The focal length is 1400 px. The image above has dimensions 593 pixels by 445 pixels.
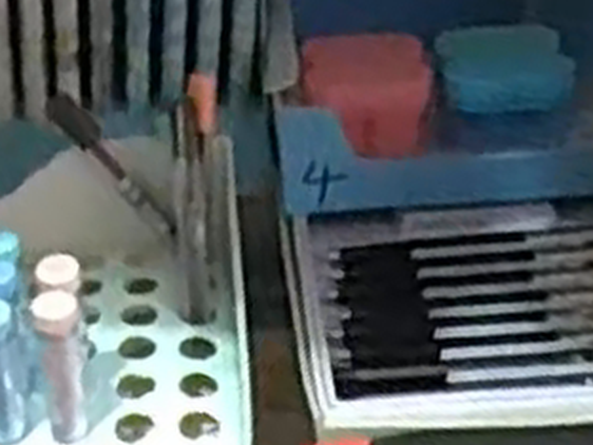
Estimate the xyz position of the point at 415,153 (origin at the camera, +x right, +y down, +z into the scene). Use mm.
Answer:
(48, -28, 580)

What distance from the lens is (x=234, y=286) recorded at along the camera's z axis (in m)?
0.511

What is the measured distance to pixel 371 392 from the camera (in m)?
0.495

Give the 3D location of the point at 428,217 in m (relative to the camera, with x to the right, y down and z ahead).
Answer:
(0.054, -0.002, 0.594)

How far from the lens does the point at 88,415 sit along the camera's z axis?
472 mm

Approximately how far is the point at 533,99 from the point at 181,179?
0.500 ft

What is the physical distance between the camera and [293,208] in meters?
0.576

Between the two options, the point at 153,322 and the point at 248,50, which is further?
the point at 248,50

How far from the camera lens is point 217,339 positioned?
1.619 feet

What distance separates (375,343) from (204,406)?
82 mm

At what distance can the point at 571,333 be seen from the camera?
0.522m

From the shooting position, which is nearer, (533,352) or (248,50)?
(533,352)

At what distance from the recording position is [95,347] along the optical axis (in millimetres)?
487

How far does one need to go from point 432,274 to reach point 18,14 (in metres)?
0.201

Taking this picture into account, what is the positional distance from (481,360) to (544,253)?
70 millimetres

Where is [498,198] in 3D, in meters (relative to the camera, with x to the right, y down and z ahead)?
(0.082, -0.010, 0.594)

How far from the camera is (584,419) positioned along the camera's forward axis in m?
0.482

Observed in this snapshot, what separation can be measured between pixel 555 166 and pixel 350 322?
4.86 inches

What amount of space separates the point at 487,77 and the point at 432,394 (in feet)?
0.485

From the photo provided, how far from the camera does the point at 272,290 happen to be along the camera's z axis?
21.46 inches

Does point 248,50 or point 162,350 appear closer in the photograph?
point 162,350
